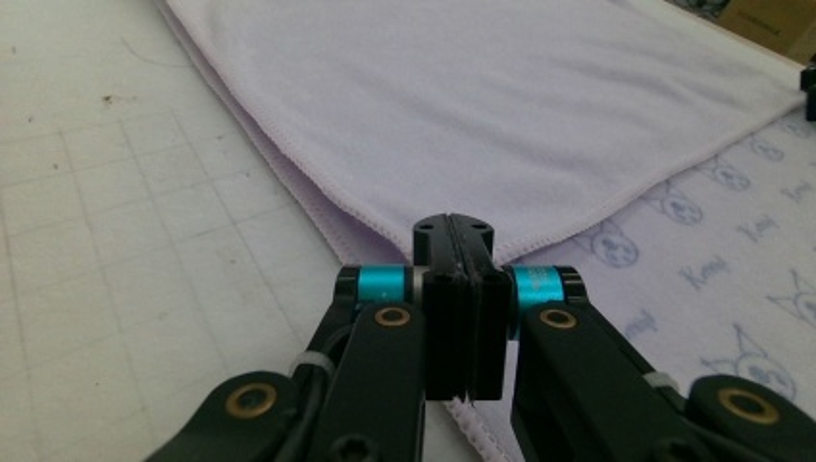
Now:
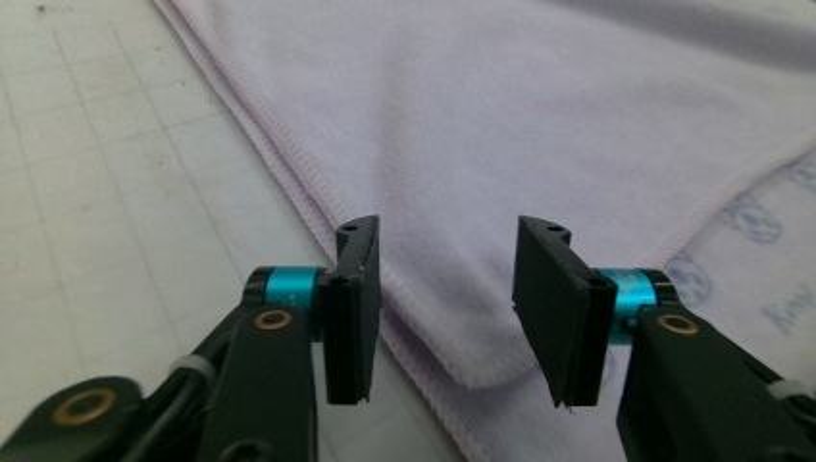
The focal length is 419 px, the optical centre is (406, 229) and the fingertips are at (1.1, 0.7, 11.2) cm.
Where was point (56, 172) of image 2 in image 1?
[131, 274]
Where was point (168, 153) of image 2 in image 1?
[240, 250]
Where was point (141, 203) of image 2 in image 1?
[218, 308]
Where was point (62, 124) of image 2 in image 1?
[133, 220]
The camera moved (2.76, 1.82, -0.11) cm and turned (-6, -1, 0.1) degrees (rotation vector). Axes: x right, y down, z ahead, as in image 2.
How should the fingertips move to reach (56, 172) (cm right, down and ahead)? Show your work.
In image 1: (131, 274)
Lens distortion: small
Without the rotation = (131, 274) rotated by (6, 1, -0.1) degrees = (143, 230)
Parallax in x = 143 − 56 = 87 px
Pixels from centre = 143 − 406 = -263 px
Depth = (focal length × move right − pixels from centre × move ahead) ÷ parallax = (419 × 2.76 − (-263) × (-0.11)) ÷ 87 = (1156.44 − 28.93) ÷ 87 = 1127.51 ÷ 87 = 13.0 cm
Right of the camera = (x − centre x) × depth ÷ focal length = (56 − 406) × 13.0 ÷ 419 = -10.9 cm
Down from the camera = (y − centre y) × depth ÷ focal length = (172 − 229) × 13.0 ÷ 419 = -1.8 cm
Offset = (right, down, depth) − fingertips = (-10.9, -1.8, 13.0) − (1.1, 0.7, 11.2) = (-12.0, -2.5, 1.8) cm
Between the fingers? no
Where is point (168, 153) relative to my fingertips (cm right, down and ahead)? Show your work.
In image 1: (240, 250)
Lens distortion: small
Without the rotation = (240, 250) rotated by (6, 1, -0.1) degrees = (248, 206)
Parallax in x = 248 − 168 = 80 px
Pixels from centre = 248 − 406 = -158 px
Depth = (focal length × move right − pixels from centre × move ahead) ÷ parallax = (419 × 2.76 − (-158) × (-0.11)) ÷ 80 = (1156.44 − 17.38) ÷ 80 = 1139.06 ÷ 80 = 14.2 cm
Right of the camera = (x − centre x) × depth ÷ focal length = (168 − 406) × 14.2 ÷ 419 = -8.1 cm
Down from the camera = (y − centre y) × depth ÷ focal length = (153 − 229) × 14.2 ÷ 419 = -2.6 cm
Offset = (right, down, depth) − fingertips = (-8.1, -2.6, 14.2) − (1.1, 0.7, 11.2) = (-9.2, -3.3, 3.0) cm
Between the fingers? no
